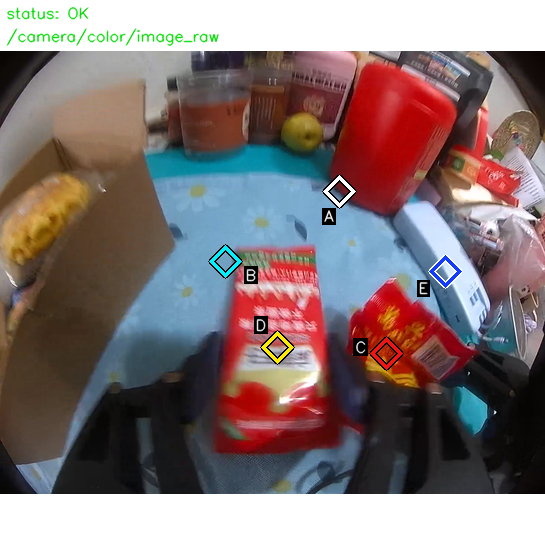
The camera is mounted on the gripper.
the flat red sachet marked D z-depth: 10.3 cm
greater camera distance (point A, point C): Point A
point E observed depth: 14.4 cm
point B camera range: 14.8 cm
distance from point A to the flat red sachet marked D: 17.6 cm
